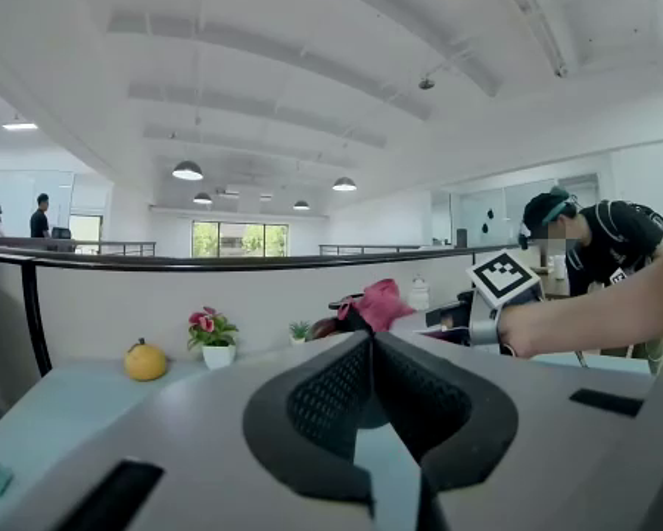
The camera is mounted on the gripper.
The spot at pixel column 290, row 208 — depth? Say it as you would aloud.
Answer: five hundred ninety-six centimetres
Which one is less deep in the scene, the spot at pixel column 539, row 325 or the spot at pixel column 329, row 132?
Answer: the spot at pixel column 539, row 325
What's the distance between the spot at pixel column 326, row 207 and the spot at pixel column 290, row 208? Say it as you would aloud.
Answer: ninety-eight centimetres
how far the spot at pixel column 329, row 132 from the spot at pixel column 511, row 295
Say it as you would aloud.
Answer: four hundred ninety-eight centimetres
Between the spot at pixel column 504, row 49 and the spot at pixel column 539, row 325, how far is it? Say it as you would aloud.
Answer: three hundred sixty-nine centimetres
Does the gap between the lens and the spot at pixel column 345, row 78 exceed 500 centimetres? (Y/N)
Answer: N
